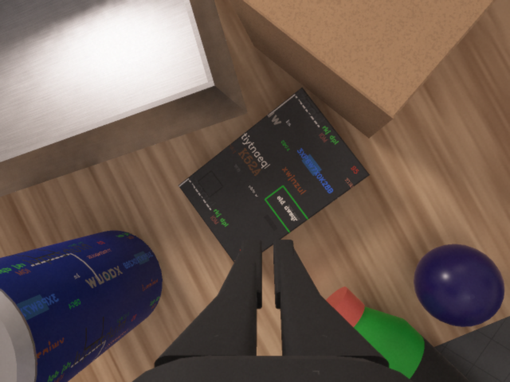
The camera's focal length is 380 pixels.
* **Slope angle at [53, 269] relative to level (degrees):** 90
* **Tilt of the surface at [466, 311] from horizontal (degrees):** 23
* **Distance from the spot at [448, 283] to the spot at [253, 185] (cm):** 11.1
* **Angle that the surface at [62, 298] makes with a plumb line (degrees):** 0
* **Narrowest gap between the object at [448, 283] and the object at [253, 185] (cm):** 5.3
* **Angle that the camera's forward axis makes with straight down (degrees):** 10
